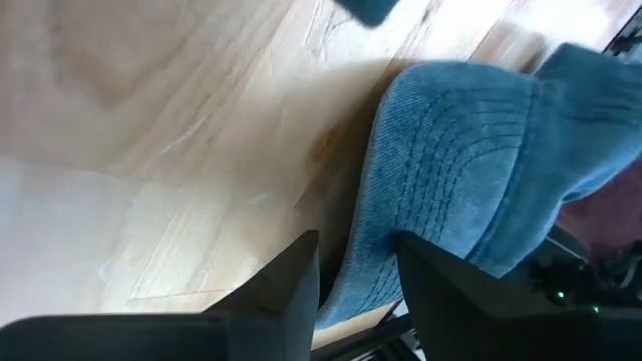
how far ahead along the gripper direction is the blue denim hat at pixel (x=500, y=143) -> 2.9 centimeters
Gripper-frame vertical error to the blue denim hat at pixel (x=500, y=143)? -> up 2.7 centimeters
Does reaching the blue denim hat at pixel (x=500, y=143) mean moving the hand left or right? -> right
